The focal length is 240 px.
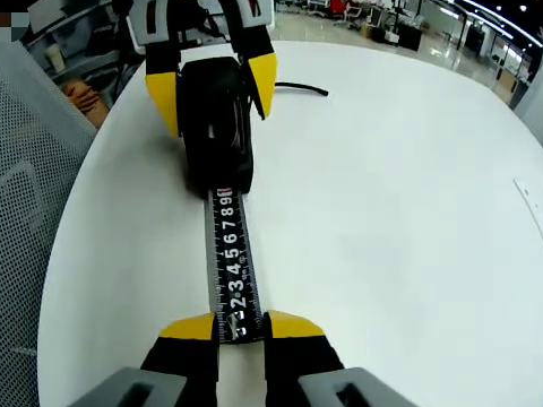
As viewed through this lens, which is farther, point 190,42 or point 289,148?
point 190,42

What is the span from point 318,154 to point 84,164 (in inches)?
9.48

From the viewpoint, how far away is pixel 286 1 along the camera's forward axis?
153.93 inches

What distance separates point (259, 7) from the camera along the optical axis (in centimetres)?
11.7

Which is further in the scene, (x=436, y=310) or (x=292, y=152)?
(x=292, y=152)

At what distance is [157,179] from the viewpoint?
7.29 inches

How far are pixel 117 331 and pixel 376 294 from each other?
167 millimetres

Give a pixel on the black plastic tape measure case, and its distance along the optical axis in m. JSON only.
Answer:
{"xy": [216, 138], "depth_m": 0.137}

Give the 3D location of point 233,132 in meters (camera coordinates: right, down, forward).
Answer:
(-0.022, -0.043, 0.138)

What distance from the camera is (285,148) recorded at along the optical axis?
0.214 m

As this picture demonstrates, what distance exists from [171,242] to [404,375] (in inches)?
7.16

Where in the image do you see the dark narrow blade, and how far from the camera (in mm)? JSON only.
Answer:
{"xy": [230, 254], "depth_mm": 135}

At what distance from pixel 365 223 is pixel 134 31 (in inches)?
8.45

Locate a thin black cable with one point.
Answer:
[304,86]

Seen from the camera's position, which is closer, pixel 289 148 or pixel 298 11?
pixel 289 148

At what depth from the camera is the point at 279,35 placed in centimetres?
281.5

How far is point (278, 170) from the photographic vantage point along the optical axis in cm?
19.7

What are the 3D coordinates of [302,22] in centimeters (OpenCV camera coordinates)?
(68.7, -333.8, 347.4)

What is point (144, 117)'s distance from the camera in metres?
0.244

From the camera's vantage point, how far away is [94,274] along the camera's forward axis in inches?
5.13
